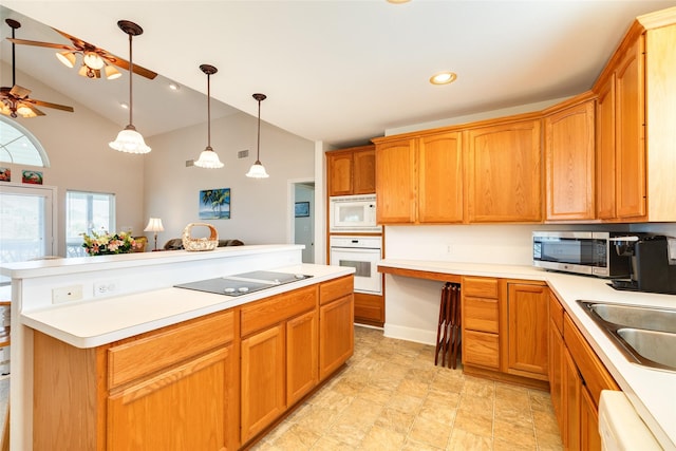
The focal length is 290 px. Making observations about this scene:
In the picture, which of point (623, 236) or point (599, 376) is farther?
point (623, 236)

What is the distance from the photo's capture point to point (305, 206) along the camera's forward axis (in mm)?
6633

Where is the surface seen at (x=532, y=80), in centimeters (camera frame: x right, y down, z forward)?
(159, -118, 236)

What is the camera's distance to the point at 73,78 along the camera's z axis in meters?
5.55

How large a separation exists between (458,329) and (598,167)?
5.78ft

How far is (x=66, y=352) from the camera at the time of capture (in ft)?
3.75

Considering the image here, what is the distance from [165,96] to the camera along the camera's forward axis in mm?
5578

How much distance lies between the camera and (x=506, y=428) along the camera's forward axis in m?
1.91

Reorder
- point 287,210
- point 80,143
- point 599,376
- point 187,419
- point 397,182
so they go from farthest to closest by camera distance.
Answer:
point 80,143, point 287,210, point 397,182, point 187,419, point 599,376

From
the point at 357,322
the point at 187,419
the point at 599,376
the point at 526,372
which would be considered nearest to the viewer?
the point at 599,376

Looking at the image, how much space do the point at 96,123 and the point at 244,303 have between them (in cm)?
740

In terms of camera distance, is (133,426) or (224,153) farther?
(224,153)

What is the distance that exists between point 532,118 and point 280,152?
375 centimetres

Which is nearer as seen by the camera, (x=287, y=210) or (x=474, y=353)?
(x=474, y=353)

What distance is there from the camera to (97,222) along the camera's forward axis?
257 inches

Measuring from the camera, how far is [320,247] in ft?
13.5

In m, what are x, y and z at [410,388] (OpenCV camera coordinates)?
(0.60, 1.34, 2.39)

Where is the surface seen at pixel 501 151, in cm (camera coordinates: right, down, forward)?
(153, -69, 271)

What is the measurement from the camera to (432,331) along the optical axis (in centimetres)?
330

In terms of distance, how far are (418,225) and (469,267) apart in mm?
693

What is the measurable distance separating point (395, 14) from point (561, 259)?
7.07 ft

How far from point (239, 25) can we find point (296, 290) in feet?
5.55

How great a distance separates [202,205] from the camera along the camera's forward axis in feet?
20.8
